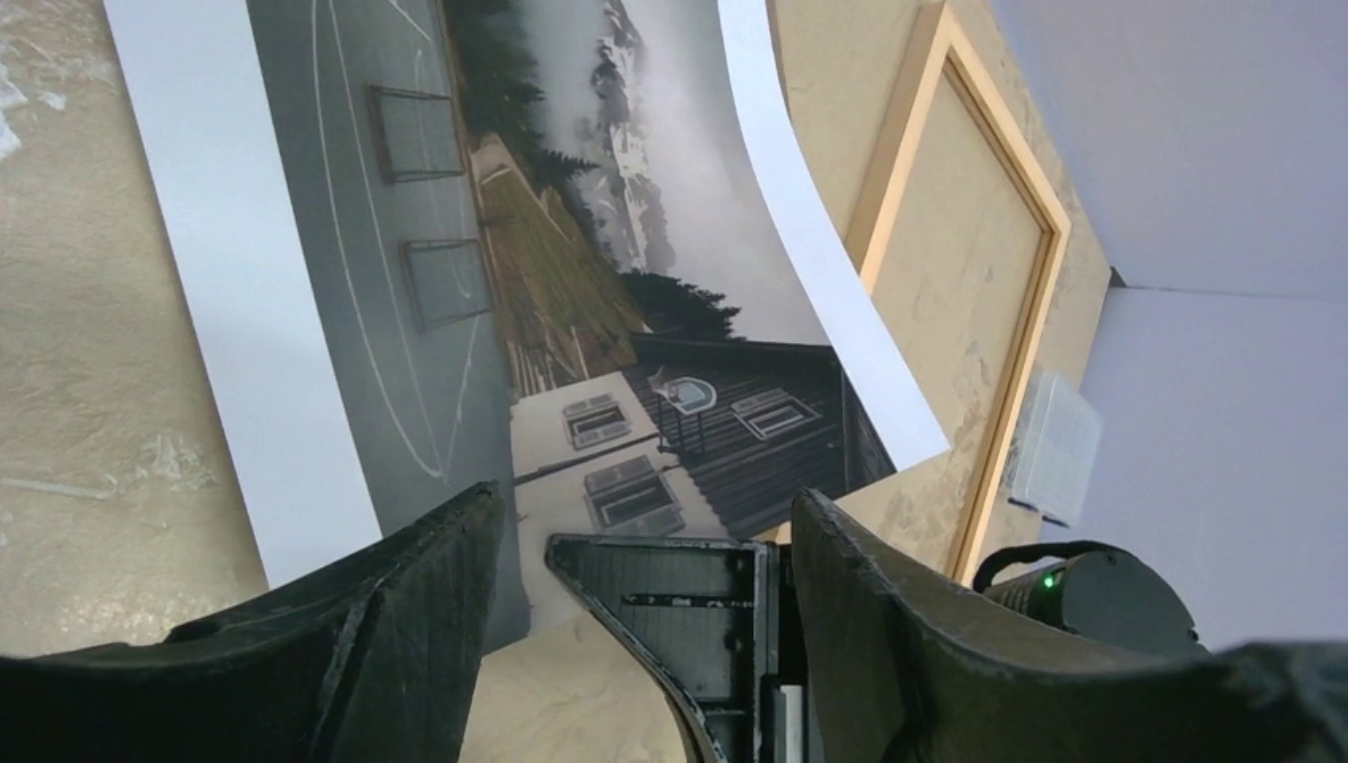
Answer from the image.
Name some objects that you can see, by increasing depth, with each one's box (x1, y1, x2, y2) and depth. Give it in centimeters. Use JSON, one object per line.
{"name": "wooden frame", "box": [366, 84, 467, 183], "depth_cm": 25.2}
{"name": "large photo print", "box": [250, 0, 893, 647], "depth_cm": 30.3}
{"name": "wooden frame", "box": [846, 2, 1070, 585], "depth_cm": 48.3}

